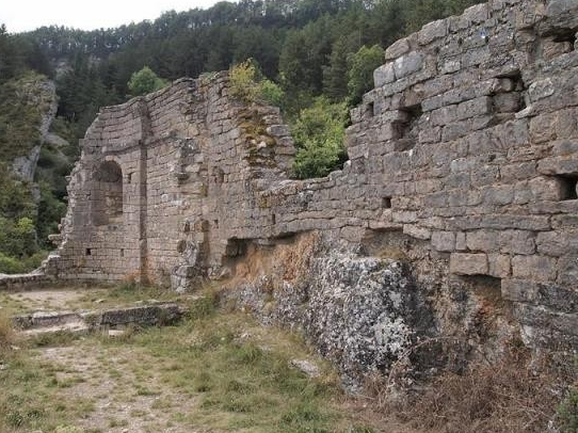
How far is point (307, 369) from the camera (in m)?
6.672
